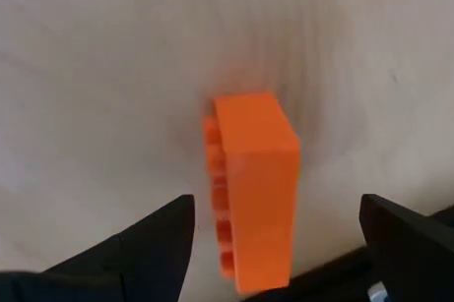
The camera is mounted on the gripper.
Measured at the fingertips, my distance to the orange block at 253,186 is 2.8 cm.
